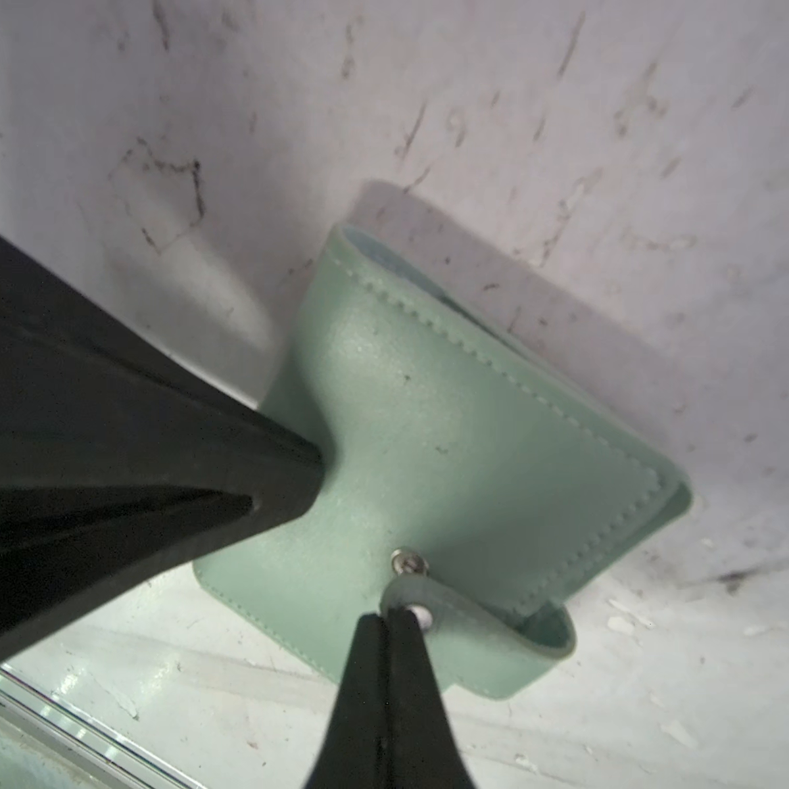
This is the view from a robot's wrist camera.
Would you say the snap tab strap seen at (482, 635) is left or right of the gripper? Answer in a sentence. To bring the tool in line with the snap tab strap seen at (482, 635), nudge it right.
